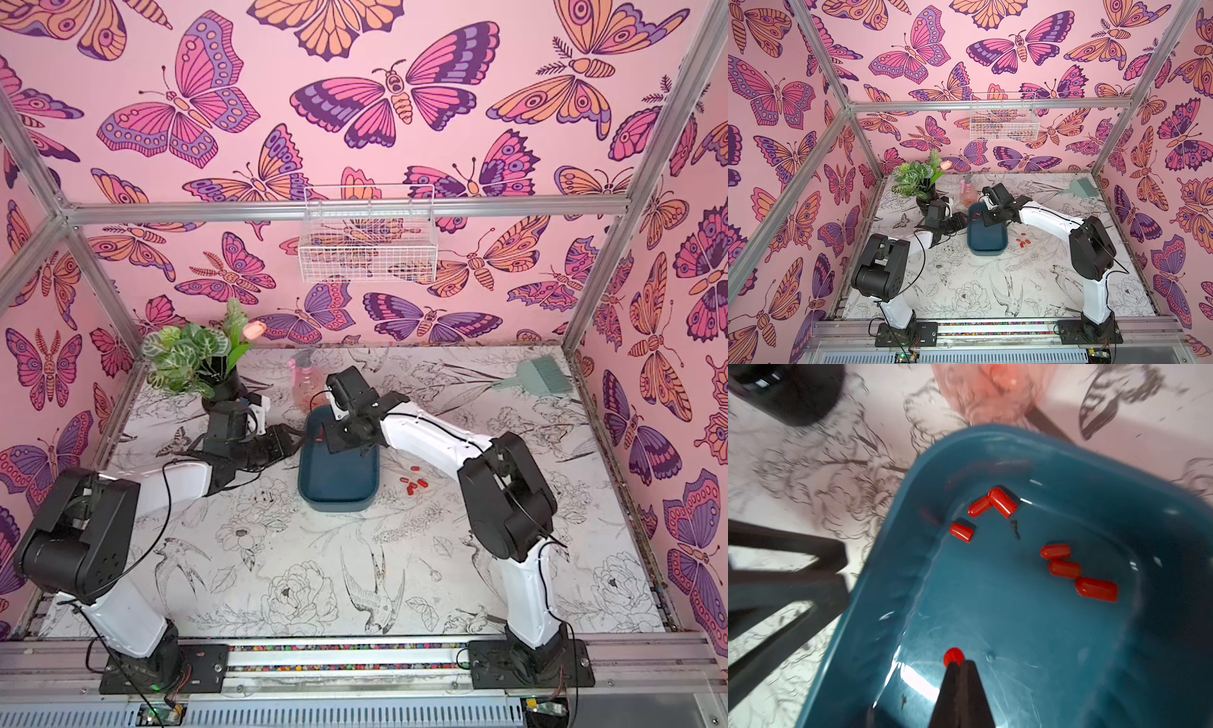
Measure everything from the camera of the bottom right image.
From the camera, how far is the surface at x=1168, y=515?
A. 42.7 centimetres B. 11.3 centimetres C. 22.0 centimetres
B. 11.3 centimetres
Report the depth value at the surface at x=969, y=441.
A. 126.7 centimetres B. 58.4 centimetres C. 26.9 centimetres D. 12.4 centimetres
D. 12.4 centimetres
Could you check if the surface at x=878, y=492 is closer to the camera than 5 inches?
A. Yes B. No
B. No
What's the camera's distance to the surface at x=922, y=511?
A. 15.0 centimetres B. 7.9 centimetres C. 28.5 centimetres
A. 15.0 centimetres
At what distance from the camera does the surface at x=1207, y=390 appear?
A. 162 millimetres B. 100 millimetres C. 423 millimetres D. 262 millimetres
A. 162 millimetres
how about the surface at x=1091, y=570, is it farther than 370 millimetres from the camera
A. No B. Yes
A. No
